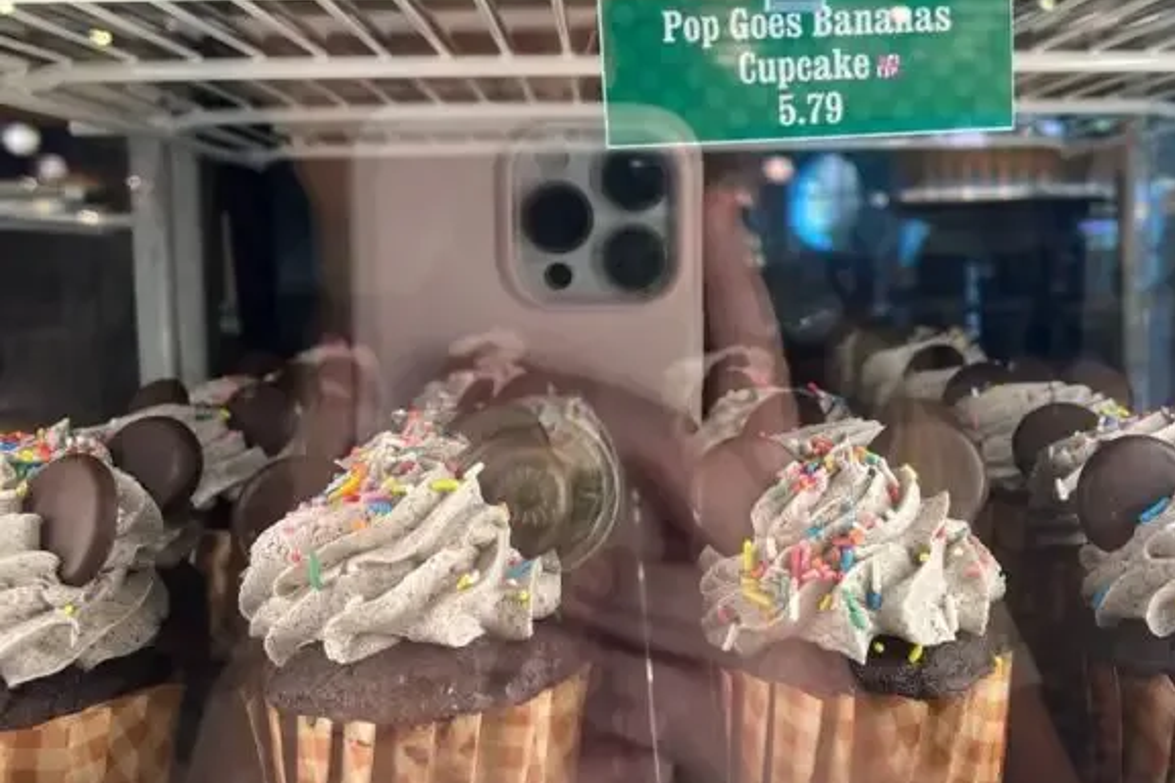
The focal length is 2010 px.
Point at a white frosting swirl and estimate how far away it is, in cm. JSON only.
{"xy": [394, 559], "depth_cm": 50.7}
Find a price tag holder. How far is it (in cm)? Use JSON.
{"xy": [808, 66], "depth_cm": 45.3}
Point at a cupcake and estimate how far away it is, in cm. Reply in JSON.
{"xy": [409, 663], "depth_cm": 49.2}
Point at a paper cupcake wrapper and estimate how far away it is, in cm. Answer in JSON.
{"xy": [423, 777], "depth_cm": 48.7}
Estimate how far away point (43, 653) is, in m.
0.50
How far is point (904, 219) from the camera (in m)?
0.67
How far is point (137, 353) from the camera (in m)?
0.67
